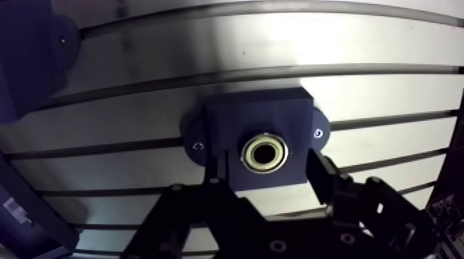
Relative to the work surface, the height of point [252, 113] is 2.3 cm.
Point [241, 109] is 2.3 cm above the work surface.
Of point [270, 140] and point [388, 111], point [388, 111] is lower.
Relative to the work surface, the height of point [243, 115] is 2.4 cm.
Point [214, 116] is 2.2 cm above the work surface.
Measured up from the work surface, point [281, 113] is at 2.4 cm.
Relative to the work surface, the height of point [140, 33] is 0.0 cm.
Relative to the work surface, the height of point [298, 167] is 2.5 cm.
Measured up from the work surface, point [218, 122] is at 2.3 cm.
